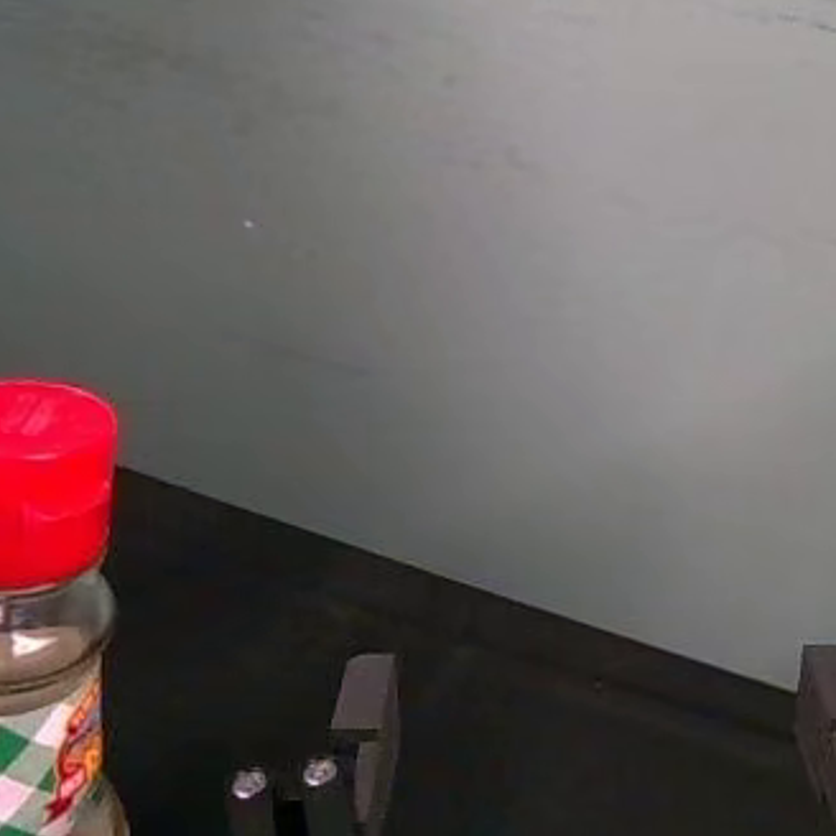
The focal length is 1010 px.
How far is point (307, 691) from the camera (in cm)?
34.8
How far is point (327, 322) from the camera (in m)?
0.743
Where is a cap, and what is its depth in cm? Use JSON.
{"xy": [16, 457], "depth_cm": 14.9}
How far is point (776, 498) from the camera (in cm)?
69.9
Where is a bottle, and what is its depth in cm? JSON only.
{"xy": [1, 827], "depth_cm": 16.6}
